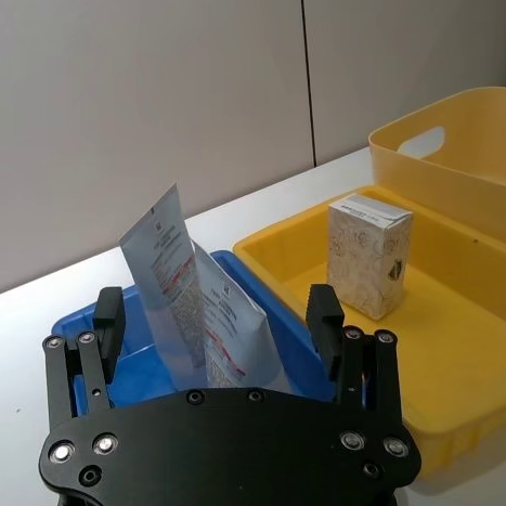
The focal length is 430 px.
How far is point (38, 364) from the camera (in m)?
0.422
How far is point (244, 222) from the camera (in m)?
0.570
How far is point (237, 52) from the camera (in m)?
0.529
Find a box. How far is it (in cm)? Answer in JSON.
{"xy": [368, 231], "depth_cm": 33.7}
